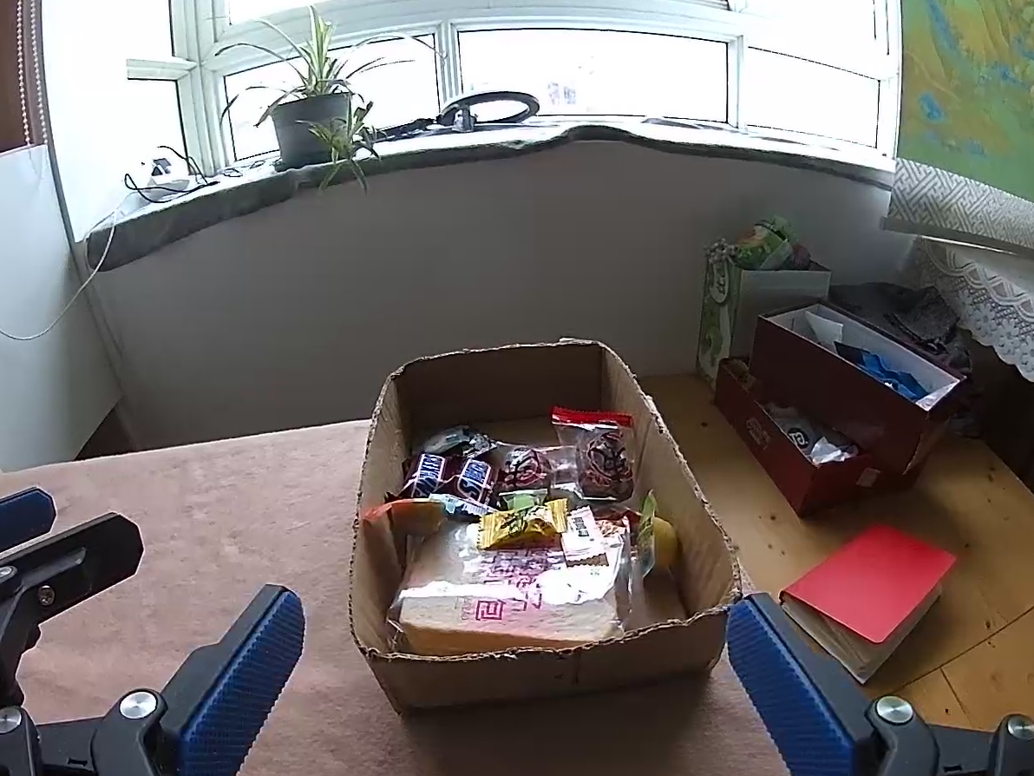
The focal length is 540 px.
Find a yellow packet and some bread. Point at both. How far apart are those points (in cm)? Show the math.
Yellow packet: pixel (539, 524), depth ≈ 27.3 cm
Bread: pixel (467, 599), depth ≈ 24.0 cm
Difference in the image plane ≈ 4.6 cm
Depth difference = 27.3 − 24.0 = 3.3 cm
Distance = √(difference in the image plane² + depth difference²) = √(4.6² + 3.3²) = 5.7 cm
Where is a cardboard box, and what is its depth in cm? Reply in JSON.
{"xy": [510, 383], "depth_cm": 42.0}
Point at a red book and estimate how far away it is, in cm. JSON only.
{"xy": [877, 587], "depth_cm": 49.7}
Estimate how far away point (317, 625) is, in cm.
28.6
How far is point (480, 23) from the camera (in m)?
1.139
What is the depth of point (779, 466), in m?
0.700
